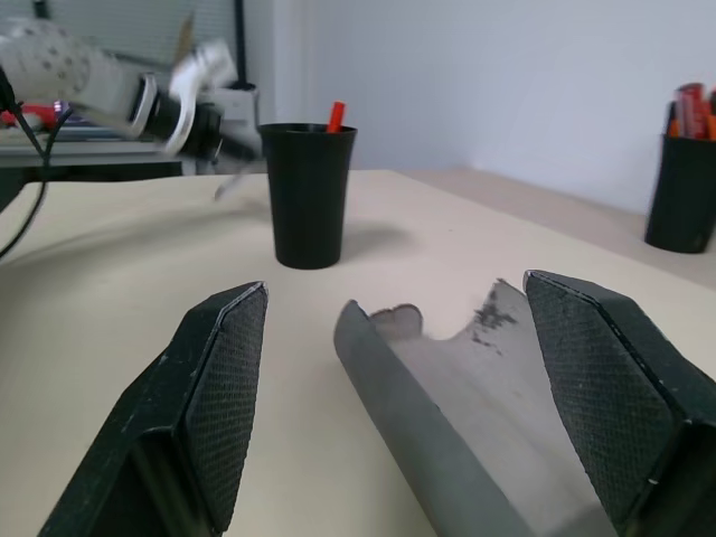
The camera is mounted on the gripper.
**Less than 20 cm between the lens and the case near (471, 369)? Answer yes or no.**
no

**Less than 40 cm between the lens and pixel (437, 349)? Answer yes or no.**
yes

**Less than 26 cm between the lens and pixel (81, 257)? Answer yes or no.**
no

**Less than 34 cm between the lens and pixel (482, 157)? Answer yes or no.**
no

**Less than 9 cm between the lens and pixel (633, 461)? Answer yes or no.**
yes

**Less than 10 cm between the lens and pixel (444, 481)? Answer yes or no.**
no

